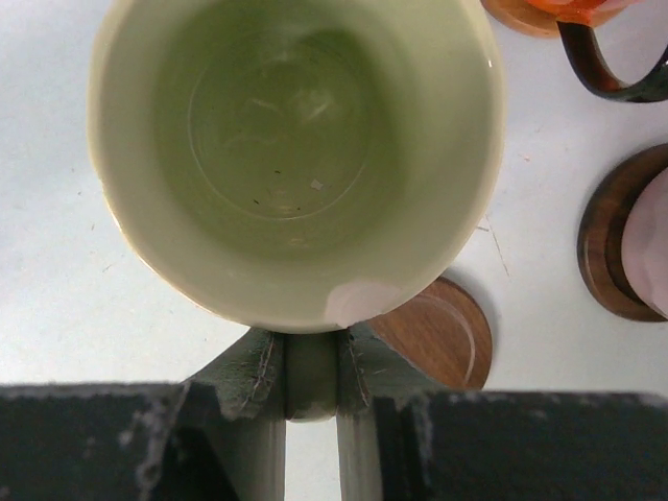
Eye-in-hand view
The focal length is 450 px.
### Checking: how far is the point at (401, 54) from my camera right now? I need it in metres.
roughly 0.125 metres

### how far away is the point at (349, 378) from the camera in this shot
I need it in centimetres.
roughly 8.6 centimetres

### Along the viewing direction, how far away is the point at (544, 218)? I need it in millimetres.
roughly 219 millimetres

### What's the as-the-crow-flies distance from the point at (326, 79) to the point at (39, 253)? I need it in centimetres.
roughly 15.0 centimetres

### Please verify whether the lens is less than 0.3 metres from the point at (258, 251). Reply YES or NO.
YES

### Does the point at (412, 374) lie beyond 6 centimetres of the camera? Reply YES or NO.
YES

